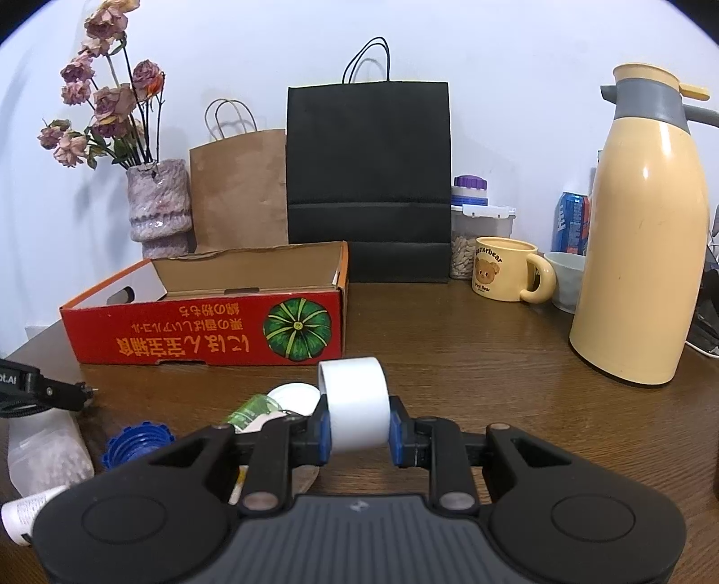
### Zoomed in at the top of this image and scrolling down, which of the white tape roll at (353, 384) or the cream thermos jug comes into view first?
the cream thermos jug

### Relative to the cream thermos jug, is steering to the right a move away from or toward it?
toward

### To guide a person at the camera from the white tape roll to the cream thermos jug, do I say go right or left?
right

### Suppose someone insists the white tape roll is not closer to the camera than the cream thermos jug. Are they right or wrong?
wrong

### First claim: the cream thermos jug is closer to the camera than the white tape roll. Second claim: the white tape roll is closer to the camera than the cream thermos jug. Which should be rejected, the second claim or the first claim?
the first claim

